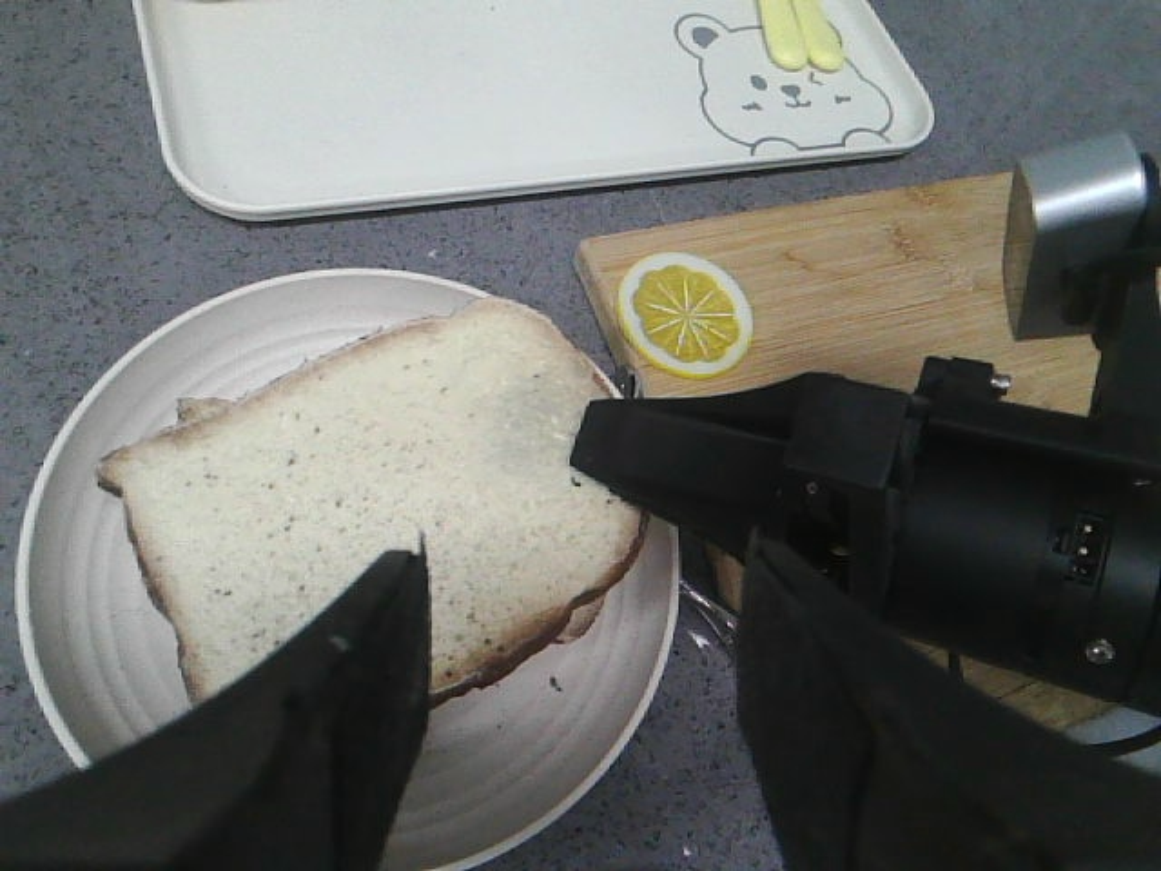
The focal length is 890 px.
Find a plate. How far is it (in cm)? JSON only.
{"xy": [517, 748], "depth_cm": 28.1}
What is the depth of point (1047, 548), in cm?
18.8
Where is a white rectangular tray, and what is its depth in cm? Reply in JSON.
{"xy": [300, 107], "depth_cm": 38.4}
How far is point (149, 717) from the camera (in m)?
0.259
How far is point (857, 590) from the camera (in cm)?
19.6
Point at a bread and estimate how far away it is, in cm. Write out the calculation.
Pixel: (429, 430)
Edge pixels: (165, 614), (568, 455)
Span in the image = sqrt((568 - 165)**2 + (614 - 455)**2) = 433 px
Physical span ~ 11.3 cm
Depth = focal length * physical span / span in the image = 890 * 11.3 / 433 = 23.2 cm
